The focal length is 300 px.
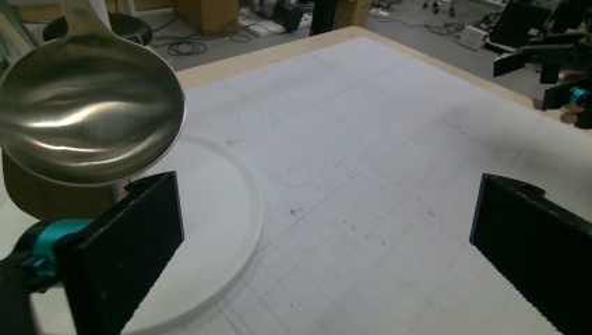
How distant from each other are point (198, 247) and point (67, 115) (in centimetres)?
14.1

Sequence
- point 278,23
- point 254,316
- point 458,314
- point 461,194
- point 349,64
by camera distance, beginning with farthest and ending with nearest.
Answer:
point 278,23 → point 349,64 → point 461,194 → point 458,314 → point 254,316

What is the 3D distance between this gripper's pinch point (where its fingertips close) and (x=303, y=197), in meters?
0.195

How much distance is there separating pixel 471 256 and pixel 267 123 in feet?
0.879

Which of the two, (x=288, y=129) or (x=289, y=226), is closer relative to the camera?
(x=289, y=226)

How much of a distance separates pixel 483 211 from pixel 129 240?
0.095 m

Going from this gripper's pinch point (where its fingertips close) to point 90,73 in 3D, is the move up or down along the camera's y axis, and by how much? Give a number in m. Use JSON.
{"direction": "up", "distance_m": 0.049}

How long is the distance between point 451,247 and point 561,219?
0.250 meters

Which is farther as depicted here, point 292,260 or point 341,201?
point 341,201

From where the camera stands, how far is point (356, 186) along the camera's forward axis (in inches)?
12.96

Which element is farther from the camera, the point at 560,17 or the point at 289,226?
the point at 560,17

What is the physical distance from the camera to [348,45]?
2.084ft

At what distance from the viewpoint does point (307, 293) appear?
23.5cm

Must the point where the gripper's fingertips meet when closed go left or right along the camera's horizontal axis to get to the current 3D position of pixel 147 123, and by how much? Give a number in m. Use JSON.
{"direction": "left", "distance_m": 0.075}

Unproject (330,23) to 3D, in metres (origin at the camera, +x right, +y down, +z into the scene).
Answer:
(0.164, -0.697, 1.461)

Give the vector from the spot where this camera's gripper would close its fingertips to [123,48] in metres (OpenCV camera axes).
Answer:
(-0.086, -0.060, 0.020)

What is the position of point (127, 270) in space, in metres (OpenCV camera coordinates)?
(-0.038, 0.023, 0.067)

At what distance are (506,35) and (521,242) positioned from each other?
3406mm

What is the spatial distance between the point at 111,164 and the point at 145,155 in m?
0.014

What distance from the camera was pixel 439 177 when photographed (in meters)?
0.359

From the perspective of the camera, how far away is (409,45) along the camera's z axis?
2.603m

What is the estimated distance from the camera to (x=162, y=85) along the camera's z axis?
136mm

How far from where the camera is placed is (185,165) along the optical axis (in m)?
0.302

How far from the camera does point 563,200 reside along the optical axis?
36.4cm

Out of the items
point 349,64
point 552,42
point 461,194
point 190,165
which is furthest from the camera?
point 349,64

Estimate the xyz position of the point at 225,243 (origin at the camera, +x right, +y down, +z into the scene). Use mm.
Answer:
(-57, 62, 245)

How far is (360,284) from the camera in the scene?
0.247 meters
